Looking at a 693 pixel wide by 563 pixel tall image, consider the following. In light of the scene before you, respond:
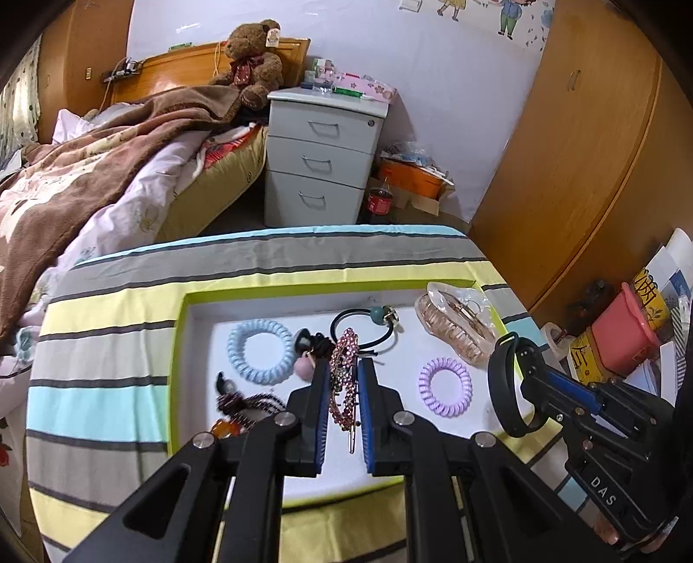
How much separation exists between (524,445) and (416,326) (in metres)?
0.161

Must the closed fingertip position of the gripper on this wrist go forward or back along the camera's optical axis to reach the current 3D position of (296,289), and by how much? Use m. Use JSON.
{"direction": "forward", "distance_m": 0.077}

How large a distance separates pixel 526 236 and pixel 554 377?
33.74 inches

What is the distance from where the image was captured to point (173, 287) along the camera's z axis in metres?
0.215

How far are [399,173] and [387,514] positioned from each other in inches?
45.41

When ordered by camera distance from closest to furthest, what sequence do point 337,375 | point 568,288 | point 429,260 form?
1. point 337,375
2. point 429,260
3. point 568,288

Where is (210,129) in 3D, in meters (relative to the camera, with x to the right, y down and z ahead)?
(-0.432, -0.549, 0.663)

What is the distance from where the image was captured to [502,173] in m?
1.009

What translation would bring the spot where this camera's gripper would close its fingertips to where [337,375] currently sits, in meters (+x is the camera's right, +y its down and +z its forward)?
(-0.002, 0.003, -0.006)

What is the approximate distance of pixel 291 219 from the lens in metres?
1.045

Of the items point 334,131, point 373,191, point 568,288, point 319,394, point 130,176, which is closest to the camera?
point 319,394

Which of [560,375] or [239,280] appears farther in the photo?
[239,280]

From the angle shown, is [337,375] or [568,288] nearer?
[337,375]

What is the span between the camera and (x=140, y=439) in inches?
4.97

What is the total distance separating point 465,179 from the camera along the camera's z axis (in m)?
1.191

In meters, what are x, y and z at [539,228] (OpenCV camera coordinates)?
(0.655, -0.230, 0.689)

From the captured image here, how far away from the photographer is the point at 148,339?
17.7cm

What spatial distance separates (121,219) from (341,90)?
922 mm

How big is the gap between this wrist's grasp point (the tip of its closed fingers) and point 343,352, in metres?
0.007

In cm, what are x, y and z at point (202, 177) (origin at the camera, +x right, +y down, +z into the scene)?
(-38.8, -33.4, 61.1)

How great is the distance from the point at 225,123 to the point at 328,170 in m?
0.415

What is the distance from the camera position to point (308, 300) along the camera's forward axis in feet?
0.712

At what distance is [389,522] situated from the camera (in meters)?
0.129

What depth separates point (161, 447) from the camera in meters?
0.129

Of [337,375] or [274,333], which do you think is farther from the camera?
[274,333]

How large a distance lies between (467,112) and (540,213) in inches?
25.77

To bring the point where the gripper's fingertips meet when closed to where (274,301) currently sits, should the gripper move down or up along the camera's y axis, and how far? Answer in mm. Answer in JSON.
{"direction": "up", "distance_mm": 32}
